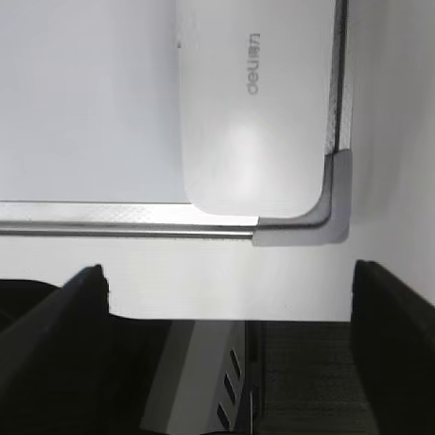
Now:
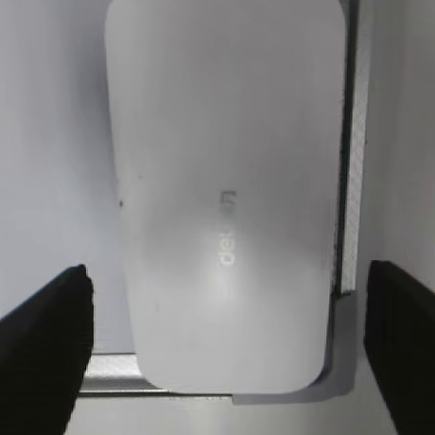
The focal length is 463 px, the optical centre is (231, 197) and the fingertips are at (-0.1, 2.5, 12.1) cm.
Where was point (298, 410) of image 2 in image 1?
[303, 255]
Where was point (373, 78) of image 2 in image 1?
out of view
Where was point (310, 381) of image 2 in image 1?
[311, 207]
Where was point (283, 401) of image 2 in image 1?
[290, 238]
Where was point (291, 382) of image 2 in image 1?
[296, 201]
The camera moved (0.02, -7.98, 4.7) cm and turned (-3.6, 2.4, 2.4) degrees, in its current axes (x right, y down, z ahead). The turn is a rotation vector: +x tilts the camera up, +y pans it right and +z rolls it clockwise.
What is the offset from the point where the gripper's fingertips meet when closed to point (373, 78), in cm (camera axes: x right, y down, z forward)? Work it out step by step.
In image 1: out of view, so can't triangulate
Estimated depth ≈ 16.6 cm
Right of the camera = (x - centre x) · depth / focal length = (373 - 231) · 16.6 / 463 = 5.1 cm
Down from the camera = (y - centre y) · depth / focal length = (78 - 197) · 16.6 / 463 = -4.3 cm
Offset = (right, down, depth) - fingertips = (5.1, -4.3, 16.6) - (-0.1, 2.5, 12.1) = (5.2, -6.8, 4.5) cm
Would the fingertips close on that exact spot? no
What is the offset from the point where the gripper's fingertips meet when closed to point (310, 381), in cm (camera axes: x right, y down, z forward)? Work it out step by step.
In image 1: (311, 207)
Lens distortion: small
With the camera's turn undone = (311, 207) rotated by (3.6, -2.4, -2.4) degrees = (291, 175)
Shift in y = 175 - 381 = -206 px
Pixels from centre = 175 - 197 = -22 px
Depth = (focal length · move down - pixels from centre · move ahead) / shift = (463 · (-7.98) - (-22) · 4.7) / (-206) = (-3694.74 - (-103.4)) / (-206) = -3591.34 / (-206) = 17.4 cm
Right of the camera = (x - centre x) · depth / focal length = (310 - 231) · 17.4 / 463 = 3.0 cm
Down from the camera = (y - centre y) · depth / focal length = (381 - 197) · 17.4 / 463 = 6.9 cm
Offset = (right, down, depth) - fingertips = (3.0, 6.9, 17.4) - (-0.1, 2.5, 12.1) = (3.1, 4.4, 5.3) cm
Would the fingertips close on that exact spot? no
